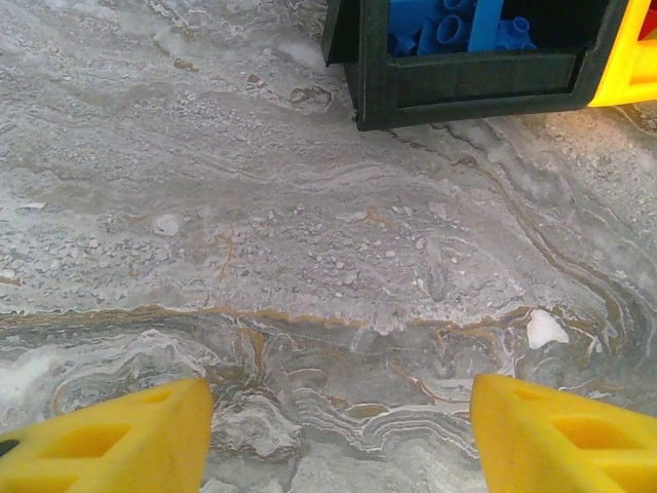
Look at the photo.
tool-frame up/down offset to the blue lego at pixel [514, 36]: 8.0 centimetres up
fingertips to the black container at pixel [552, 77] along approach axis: 13.4 centimetres
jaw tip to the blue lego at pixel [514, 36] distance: 18.7 centimetres
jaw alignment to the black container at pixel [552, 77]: 9.9 centimetres to the right, then 6.3 centimetres up
